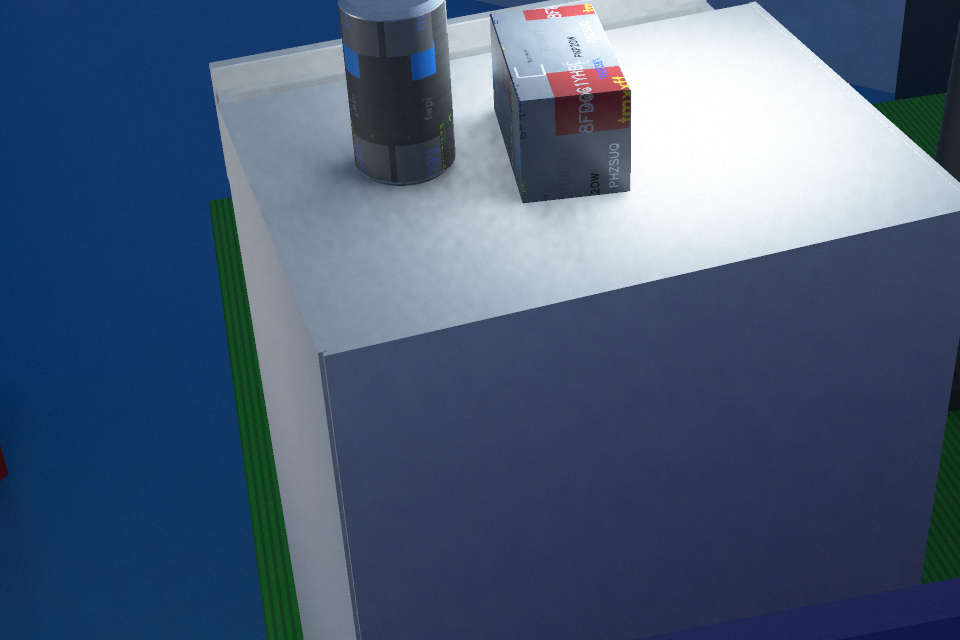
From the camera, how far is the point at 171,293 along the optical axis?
3.08 m

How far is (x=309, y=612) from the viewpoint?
1327mm

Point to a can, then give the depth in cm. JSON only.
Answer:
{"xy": [398, 88], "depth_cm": 98.5}

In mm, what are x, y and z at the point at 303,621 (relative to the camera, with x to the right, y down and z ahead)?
(-155, 265, 1410)

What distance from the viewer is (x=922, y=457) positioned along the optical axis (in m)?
1.09

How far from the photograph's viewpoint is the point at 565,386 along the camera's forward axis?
95.5 centimetres

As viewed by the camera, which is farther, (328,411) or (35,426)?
(35,426)

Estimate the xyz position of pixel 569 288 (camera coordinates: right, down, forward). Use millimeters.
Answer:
(52, -18, 929)

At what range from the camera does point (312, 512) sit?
1.12 metres

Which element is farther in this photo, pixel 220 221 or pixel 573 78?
pixel 220 221

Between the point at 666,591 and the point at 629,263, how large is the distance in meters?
0.26

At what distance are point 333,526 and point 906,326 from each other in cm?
38.4

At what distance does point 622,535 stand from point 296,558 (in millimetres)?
386

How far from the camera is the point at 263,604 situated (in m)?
1.50

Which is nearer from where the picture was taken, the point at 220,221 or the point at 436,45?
the point at 436,45

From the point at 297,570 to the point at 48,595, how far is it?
1.22 meters

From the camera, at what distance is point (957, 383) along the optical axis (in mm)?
1656

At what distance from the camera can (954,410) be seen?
1.68 m
